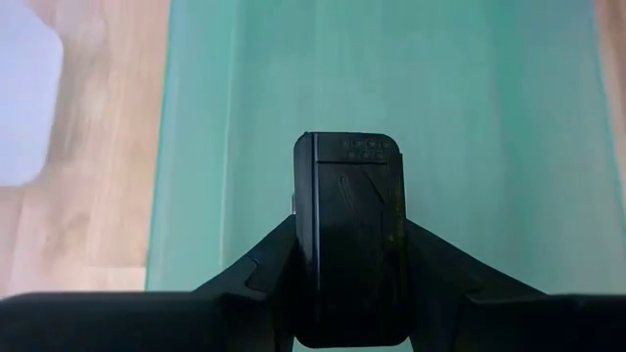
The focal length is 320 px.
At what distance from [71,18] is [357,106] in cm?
21.4

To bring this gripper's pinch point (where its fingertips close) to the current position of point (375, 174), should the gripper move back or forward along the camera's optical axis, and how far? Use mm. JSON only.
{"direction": "back", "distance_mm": 21}

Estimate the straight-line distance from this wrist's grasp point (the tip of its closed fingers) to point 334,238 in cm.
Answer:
2.8

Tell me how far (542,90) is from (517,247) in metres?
0.098

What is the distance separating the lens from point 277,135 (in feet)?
0.655

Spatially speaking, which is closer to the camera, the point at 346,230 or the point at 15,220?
the point at 346,230

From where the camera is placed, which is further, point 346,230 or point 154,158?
point 154,158

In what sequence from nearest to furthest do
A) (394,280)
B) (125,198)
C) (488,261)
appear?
(394,280), (488,261), (125,198)

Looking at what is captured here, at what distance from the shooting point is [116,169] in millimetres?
203

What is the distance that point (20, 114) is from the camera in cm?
18.9

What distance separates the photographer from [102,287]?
19.1 centimetres

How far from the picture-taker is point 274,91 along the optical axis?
20.5cm

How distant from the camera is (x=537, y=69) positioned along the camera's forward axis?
195mm

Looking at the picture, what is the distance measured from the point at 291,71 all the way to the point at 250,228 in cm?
10.3

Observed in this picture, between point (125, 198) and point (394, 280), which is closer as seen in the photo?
point (394, 280)

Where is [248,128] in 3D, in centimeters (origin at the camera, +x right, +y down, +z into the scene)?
(-4.2, -3.2, 20.2)

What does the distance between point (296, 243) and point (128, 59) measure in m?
0.206

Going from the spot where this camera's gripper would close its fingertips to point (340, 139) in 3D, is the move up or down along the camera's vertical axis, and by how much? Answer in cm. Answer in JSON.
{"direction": "up", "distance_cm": 3.0}

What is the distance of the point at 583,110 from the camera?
0.622ft

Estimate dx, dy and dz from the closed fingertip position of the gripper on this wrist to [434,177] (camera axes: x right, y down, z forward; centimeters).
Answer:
(6.1, -2.0, 7.9)

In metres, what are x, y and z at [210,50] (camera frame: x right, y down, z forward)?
(-0.071, -0.087, 0.213)

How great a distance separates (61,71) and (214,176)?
136mm

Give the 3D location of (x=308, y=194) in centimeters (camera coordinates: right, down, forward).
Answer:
(-0.2, 0.4, 8.6)

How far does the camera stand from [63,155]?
20.7 cm

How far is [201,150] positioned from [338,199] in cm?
14.2

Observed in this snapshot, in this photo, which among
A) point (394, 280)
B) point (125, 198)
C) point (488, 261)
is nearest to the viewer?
point (394, 280)

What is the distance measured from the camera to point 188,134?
20.4 centimetres
